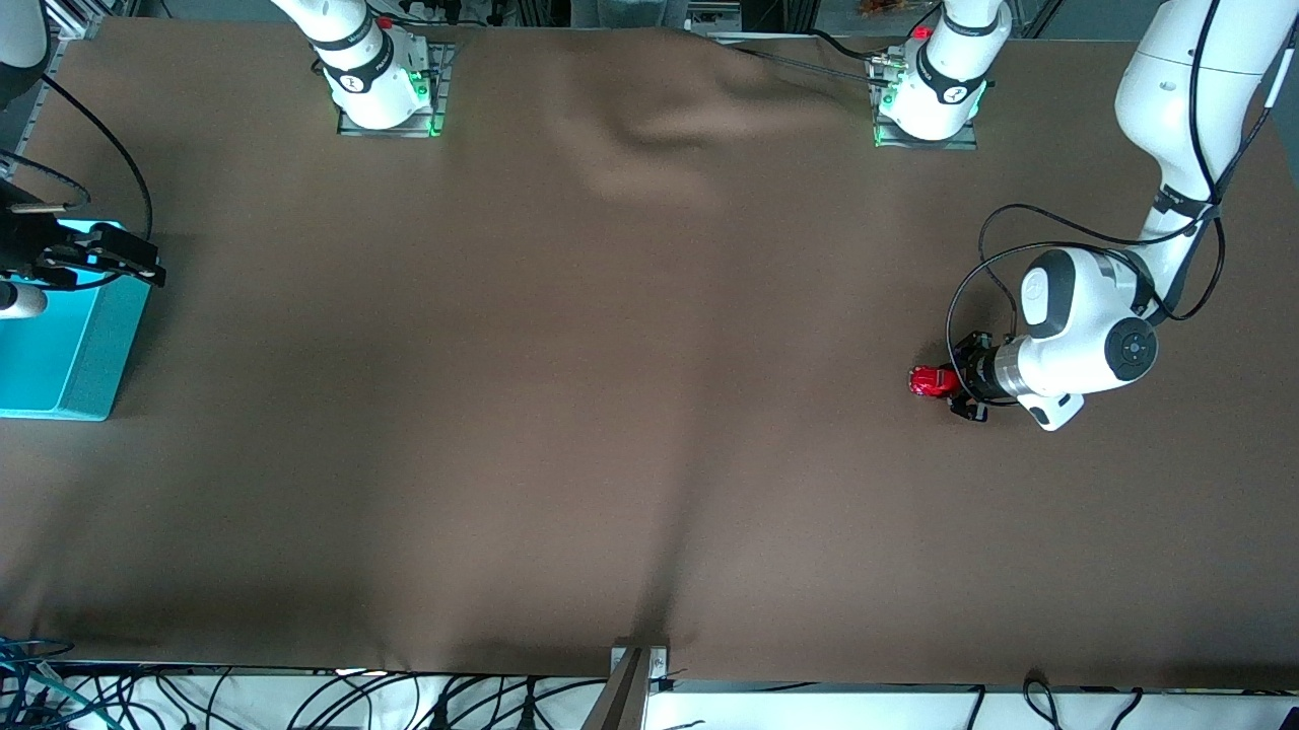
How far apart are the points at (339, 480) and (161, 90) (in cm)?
88.2
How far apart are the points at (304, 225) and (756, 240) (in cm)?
81.3
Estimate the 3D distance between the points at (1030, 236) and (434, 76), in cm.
115.5
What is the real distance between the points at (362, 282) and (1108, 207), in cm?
134.7
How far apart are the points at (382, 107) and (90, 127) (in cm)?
57.7
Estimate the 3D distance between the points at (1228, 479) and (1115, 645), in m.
0.339
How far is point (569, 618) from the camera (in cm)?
97.8
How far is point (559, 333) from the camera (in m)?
1.122
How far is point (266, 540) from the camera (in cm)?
101.1
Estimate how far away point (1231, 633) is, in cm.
97.8
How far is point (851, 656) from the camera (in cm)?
96.3
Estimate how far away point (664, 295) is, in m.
1.145
